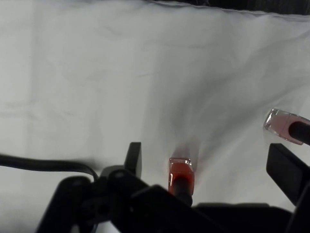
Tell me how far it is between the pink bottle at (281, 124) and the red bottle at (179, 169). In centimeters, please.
11.8 centimeters.
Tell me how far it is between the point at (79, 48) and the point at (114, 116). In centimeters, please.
8.9 centimeters.
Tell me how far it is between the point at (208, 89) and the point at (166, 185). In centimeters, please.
13.0 centimeters.
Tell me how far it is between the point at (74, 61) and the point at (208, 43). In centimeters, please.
15.6 centimeters.
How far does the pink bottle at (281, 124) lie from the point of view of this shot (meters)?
0.246 meters.
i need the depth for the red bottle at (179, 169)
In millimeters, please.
262 millimeters.
